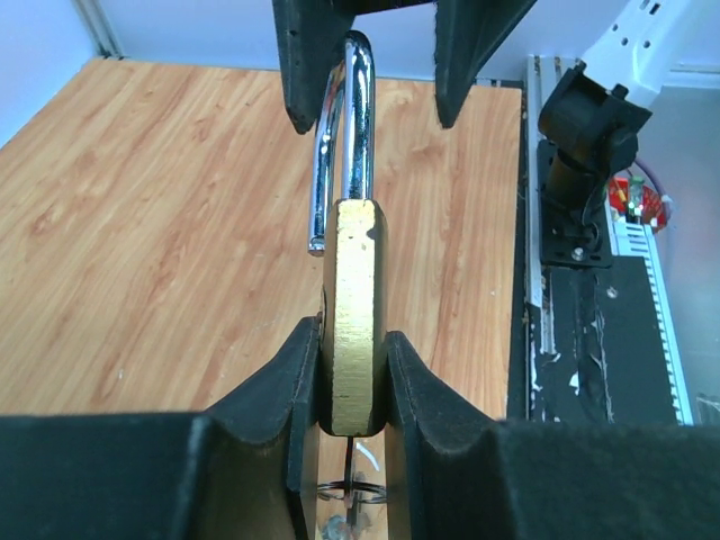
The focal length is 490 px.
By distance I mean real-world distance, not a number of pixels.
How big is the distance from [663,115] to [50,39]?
0.910 m

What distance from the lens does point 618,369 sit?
426mm

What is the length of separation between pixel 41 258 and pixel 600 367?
1.953 ft

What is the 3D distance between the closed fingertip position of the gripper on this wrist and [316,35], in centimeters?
10.1

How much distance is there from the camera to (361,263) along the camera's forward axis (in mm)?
104

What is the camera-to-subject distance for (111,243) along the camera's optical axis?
0.554 metres

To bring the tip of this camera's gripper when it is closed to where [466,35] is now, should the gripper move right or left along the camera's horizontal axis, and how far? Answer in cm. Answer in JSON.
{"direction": "right", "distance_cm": 3.3}

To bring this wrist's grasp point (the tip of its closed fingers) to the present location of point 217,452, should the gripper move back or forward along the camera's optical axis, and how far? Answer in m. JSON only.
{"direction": "back", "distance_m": 0.112}

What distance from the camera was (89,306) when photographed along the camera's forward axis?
19.67 inches

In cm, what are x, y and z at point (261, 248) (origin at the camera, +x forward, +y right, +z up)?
(53.8, -10.9, 2.4)

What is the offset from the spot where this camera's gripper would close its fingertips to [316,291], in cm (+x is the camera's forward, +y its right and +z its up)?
(34.9, -4.3, -0.2)

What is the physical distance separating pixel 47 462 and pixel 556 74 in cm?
81.4

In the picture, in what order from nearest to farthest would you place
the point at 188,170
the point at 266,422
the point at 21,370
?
the point at 266,422
the point at 21,370
the point at 188,170

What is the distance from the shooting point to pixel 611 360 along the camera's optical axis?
43.1 centimetres

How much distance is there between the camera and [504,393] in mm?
422

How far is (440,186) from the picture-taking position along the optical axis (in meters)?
0.583

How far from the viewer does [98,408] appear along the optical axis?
431 millimetres

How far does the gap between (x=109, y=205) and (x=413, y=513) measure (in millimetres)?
626

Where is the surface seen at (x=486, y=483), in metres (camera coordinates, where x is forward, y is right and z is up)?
(0.034, 0.009, -0.015)

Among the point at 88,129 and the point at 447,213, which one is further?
the point at 88,129

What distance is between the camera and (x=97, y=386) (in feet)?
1.456

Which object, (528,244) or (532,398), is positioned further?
(528,244)

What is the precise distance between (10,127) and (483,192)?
2.220 ft

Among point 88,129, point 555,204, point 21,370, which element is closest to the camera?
point 21,370

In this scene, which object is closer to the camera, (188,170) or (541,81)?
(188,170)

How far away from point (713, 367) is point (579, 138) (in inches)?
9.26

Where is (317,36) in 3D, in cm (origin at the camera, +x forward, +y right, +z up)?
(16.4, -1.4, 7.9)
